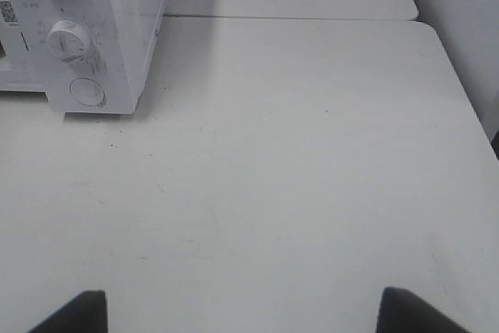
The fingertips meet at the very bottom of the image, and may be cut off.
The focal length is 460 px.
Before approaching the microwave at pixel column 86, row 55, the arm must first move 15 cm left and 5 cm up.
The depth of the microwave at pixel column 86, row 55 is 46 cm.
